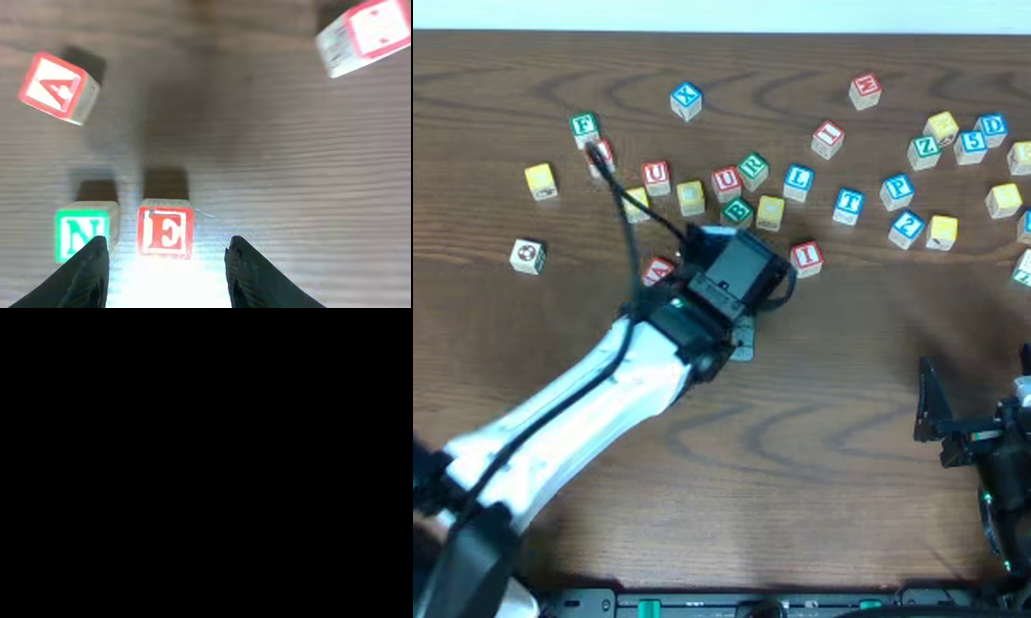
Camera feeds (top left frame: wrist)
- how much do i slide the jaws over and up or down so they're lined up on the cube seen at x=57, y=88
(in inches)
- Left 2.3 in and up 1.5 in
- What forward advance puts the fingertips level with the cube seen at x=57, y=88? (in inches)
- 3.2 in
